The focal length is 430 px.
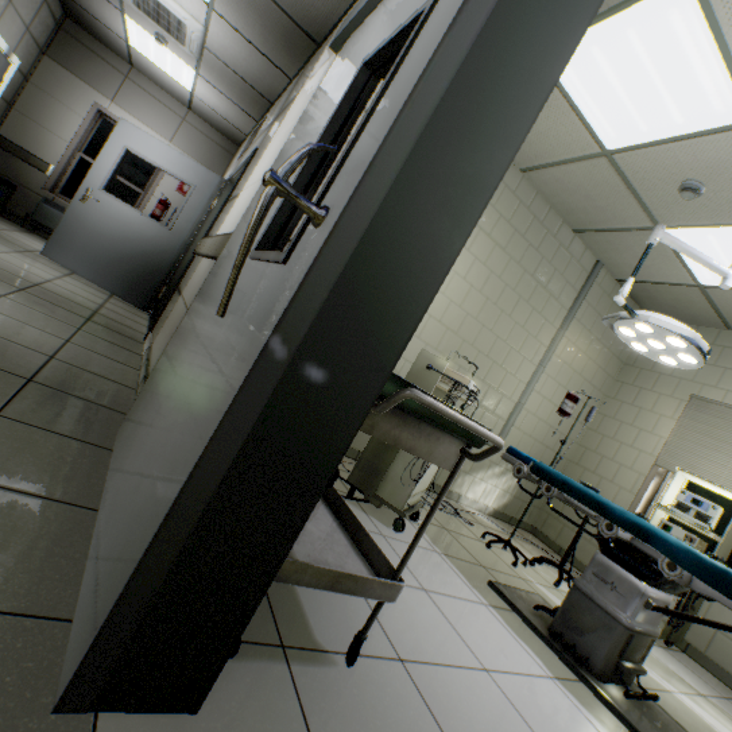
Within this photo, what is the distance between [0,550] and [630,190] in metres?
4.49

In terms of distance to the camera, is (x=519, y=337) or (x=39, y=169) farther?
(x=39, y=169)

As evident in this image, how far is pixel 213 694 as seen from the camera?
1.07 metres

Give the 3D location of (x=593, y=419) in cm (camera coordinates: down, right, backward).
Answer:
(72, 307, -562)

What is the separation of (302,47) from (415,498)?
4416 mm

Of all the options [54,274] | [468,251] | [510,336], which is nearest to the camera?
[468,251]

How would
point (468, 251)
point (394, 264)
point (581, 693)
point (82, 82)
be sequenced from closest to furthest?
point (394, 264), point (581, 693), point (468, 251), point (82, 82)

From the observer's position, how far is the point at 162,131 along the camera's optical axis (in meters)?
8.03

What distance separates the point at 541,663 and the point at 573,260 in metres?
4.10

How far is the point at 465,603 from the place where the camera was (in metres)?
2.37

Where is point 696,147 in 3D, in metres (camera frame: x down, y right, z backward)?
(-1.50, 2.27, -2.84)

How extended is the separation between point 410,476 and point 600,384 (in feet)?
13.0

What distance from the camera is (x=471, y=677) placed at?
1.71 meters

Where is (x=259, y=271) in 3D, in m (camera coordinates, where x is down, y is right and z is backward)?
(-0.26, -0.29, -1.21)

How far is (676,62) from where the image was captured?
241 centimetres

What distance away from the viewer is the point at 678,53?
7.72 feet

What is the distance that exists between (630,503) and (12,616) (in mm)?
5520

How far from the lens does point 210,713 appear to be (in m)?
1.02

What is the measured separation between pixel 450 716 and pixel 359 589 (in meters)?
0.58

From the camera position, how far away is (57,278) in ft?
16.3

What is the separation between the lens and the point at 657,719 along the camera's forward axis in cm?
213

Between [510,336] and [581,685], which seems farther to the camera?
[510,336]

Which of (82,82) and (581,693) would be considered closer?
(581,693)
